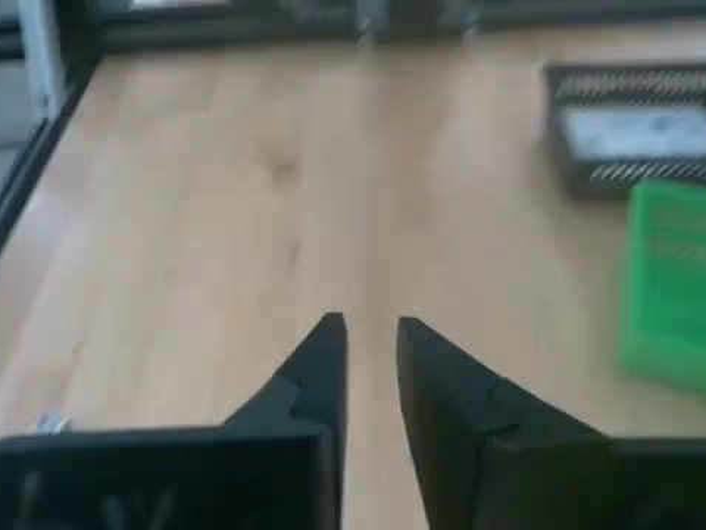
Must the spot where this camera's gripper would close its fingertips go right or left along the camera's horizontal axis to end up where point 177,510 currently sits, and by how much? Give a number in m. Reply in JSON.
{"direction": "left", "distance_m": 0.021}

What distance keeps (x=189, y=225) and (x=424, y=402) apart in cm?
31.7

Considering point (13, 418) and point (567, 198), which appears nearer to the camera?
point (13, 418)

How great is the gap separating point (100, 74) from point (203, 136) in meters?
0.174

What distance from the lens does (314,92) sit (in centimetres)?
45.9

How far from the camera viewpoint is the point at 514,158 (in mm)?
393

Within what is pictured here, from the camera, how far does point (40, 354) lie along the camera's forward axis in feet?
1.000

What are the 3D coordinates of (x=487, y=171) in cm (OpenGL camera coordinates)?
(10.8, 7.5, -38.6)

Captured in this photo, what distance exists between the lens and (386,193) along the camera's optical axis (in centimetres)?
37.5

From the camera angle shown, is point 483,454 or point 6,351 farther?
point 6,351

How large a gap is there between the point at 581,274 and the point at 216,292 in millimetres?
248

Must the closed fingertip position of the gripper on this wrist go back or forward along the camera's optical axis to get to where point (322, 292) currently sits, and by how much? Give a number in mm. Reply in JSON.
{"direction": "forward", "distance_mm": 215}

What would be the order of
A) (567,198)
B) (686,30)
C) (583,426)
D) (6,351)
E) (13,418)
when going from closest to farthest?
1. (583,426)
2. (13,418)
3. (6,351)
4. (567,198)
5. (686,30)

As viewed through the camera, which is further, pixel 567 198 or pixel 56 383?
pixel 567 198

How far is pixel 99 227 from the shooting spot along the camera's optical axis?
14.54 inches

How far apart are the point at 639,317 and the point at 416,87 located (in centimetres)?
30.2

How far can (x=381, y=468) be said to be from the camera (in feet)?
0.835

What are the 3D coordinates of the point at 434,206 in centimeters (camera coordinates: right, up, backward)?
(6.2, 4.4, -36.6)

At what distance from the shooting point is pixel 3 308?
1.075ft

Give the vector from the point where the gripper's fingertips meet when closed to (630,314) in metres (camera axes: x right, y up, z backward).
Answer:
(0.138, -0.008, -0.144)

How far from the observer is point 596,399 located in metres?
0.273

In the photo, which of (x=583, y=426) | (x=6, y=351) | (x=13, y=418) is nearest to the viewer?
(x=583, y=426)

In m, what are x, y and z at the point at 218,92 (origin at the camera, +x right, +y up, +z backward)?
(-0.134, 0.172, -0.468)

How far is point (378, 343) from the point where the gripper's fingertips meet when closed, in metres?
0.192

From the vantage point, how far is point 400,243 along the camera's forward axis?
0.346 meters

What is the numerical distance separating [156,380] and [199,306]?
0.182ft

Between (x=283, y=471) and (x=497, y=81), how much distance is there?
0.484 m
